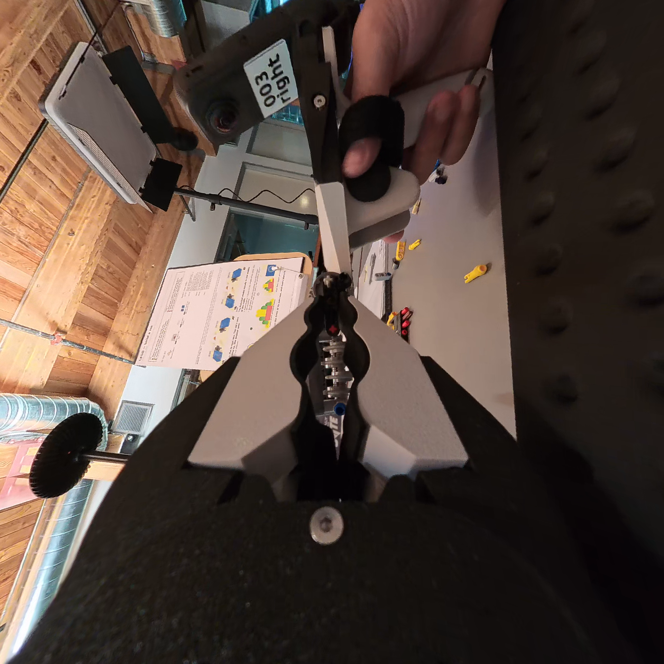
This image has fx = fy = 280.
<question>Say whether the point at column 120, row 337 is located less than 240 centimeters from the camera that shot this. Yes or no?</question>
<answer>no</answer>
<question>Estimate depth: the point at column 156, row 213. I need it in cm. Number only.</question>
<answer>433.8</answer>
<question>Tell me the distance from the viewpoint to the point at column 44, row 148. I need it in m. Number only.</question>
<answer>2.566</answer>
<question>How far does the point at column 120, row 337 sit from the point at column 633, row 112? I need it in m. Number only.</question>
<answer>4.746</answer>
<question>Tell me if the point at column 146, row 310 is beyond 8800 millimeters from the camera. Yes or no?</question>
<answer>no</answer>
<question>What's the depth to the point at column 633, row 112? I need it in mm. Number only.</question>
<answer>76</answer>
